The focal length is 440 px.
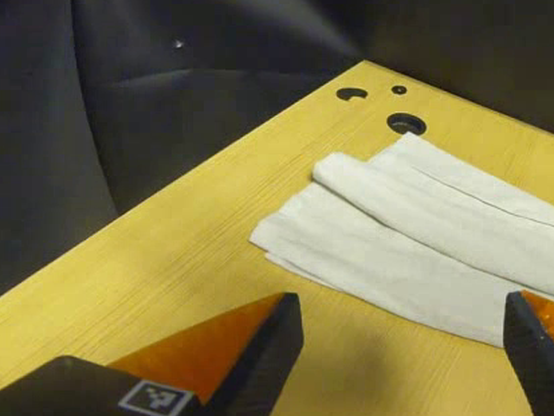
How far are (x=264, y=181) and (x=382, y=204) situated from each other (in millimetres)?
125

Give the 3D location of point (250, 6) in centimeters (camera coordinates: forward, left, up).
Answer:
(62.0, 6.0, 35.7)

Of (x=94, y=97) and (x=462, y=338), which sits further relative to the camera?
(x=94, y=97)

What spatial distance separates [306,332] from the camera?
32.2cm

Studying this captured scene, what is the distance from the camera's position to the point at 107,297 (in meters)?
0.33

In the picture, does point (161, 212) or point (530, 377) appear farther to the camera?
point (161, 212)

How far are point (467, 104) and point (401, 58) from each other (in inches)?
5.20

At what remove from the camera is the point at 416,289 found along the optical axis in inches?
13.71

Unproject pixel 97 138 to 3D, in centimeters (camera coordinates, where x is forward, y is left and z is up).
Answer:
(72.0, 32.8, 11.6)

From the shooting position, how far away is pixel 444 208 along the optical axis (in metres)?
0.41

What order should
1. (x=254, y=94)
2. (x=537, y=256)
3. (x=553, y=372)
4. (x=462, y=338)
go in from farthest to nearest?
1. (x=254, y=94)
2. (x=537, y=256)
3. (x=462, y=338)
4. (x=553, y=372)

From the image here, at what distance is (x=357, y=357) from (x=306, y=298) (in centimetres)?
6.8

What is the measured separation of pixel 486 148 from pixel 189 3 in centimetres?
52.5

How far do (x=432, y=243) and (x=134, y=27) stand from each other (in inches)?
22.79

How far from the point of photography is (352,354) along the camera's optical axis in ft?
1.00

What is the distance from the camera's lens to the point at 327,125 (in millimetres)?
536

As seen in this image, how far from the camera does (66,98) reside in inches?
25.11

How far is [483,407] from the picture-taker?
0.858 feet

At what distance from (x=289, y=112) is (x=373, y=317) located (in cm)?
33.2

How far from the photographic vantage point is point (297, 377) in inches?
11.48

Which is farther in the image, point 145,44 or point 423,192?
point 145,44

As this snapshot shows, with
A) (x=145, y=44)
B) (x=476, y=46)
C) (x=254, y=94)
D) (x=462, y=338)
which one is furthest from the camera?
(x=254, y=94)

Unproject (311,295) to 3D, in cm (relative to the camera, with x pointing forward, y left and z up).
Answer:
(34.7, -2.5, -8.2)
